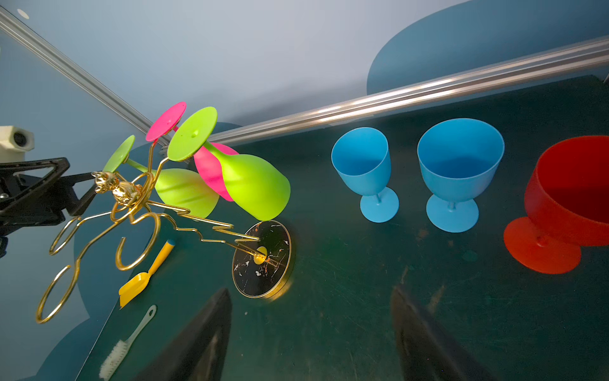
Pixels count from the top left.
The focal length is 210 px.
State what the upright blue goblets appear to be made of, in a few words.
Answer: Opaque, matte plastic
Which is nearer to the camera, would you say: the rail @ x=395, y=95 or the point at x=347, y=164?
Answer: point at x=347, y=164
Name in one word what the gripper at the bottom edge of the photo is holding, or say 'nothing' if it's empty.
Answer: Nothing
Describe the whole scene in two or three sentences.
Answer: A dark green tabletop holds two blue goblets and a larger red goblet standing upright on the right, while a gold wire rack on the left holds green and pink goblets upside down. A yellow scoop and a pale-bristled brush lie on the left side of the table, and another robotic device reaches in from the left edge. Metal rails run along the far and left sides, with a pale blue-grey surface beyond them.
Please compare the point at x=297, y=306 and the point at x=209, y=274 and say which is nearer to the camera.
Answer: point at x=297, y=306
